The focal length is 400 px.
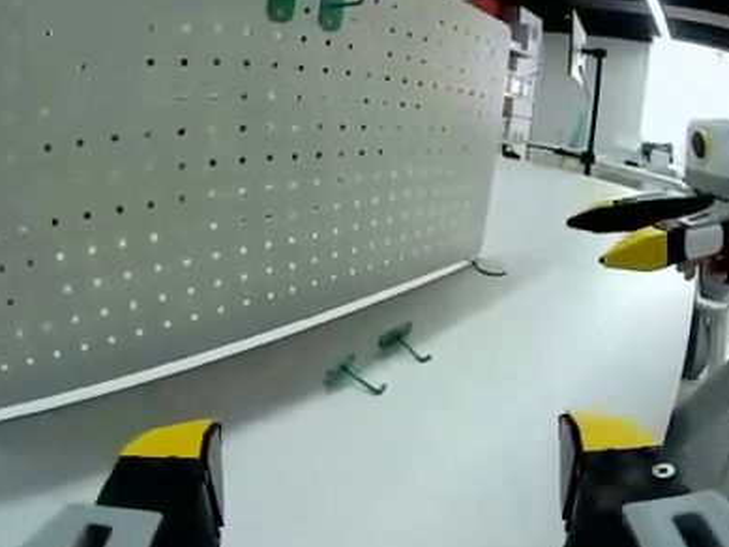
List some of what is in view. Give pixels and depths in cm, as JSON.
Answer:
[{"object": "white table", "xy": [403, 532], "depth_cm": 20.9}, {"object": "white pegboard", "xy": [186, 148], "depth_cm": 26.5}]

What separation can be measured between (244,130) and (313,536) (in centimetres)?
29.5

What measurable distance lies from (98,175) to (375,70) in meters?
0.27

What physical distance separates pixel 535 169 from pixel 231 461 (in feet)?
5.97

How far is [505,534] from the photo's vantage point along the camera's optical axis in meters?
0.20

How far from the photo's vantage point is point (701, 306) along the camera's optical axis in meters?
0.66

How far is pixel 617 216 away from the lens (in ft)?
0.97

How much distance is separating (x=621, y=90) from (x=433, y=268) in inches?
216.39

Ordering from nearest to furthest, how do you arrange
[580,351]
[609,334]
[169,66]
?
[169,66] < [580,351] < [609,334]

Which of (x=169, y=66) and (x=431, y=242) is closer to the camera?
(x=169, y=66)

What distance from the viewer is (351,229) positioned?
0.41 meters

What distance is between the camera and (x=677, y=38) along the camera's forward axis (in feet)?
11.20

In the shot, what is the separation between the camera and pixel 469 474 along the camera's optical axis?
9.93 inches

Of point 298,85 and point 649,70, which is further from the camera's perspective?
point 649,70

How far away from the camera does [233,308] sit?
0.35 m

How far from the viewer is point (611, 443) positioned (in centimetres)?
8.0

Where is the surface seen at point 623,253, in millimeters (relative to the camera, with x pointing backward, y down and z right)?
(-221, -10, 169)

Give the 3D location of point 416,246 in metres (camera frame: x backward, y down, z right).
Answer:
(-0.499, -0.034, 0.066)
